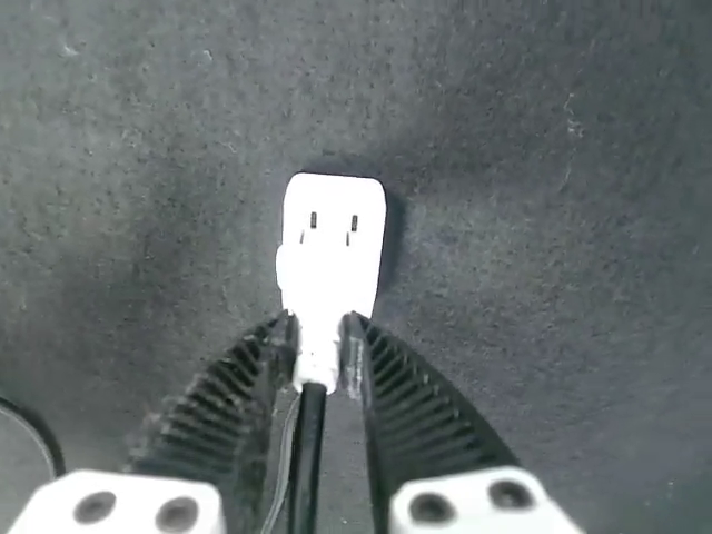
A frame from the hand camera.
> Next: the point at x=325, y=438 or the slotted socket at x=332, y=223, which is closer to the camera? Answer in a sentence.
The slotted socket at x=332, y=223 is the nearer one.
> How far does the camera sit from the point at x=428, y=343? Answer in a sentence.
I'd say 7.5 in.
> What's the depth of the point at x=92, y=453 in this frame? Tell me briefly.
Maybe 8.9 in.
